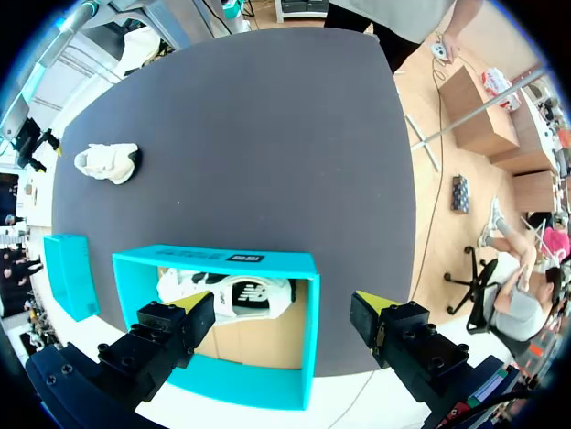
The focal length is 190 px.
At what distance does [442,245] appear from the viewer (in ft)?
3.41

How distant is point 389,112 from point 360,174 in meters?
0.18

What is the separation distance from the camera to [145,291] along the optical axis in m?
0.33

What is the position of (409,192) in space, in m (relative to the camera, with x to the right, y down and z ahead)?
(0.267, -0.050, 0.355)

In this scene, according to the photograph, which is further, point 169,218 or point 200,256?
point 169,218

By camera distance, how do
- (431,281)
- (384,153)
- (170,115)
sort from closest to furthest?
(384,153)
(170,115)
(431,281)

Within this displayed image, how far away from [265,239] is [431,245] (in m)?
1.25

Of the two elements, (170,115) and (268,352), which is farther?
(170,115)

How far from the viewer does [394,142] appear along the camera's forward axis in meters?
0.36

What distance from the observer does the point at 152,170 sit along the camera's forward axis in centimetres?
39.6

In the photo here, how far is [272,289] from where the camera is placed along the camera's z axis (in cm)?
27.5

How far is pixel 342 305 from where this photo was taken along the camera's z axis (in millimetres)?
360

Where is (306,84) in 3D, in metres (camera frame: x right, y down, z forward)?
(0.048, -0.299, 0.373)

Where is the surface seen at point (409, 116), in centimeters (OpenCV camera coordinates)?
(88.7, -70.6, 105.1)

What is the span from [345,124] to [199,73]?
418 millimetres

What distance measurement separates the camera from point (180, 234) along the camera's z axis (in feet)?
1.27

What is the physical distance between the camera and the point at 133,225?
398 mm

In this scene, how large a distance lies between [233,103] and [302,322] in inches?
19.97

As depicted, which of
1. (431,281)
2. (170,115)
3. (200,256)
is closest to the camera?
(200,256)

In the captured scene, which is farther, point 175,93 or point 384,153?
point 175,93

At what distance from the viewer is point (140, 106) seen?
408 millimetres

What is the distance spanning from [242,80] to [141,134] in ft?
1.04

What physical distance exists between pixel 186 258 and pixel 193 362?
1.003ft
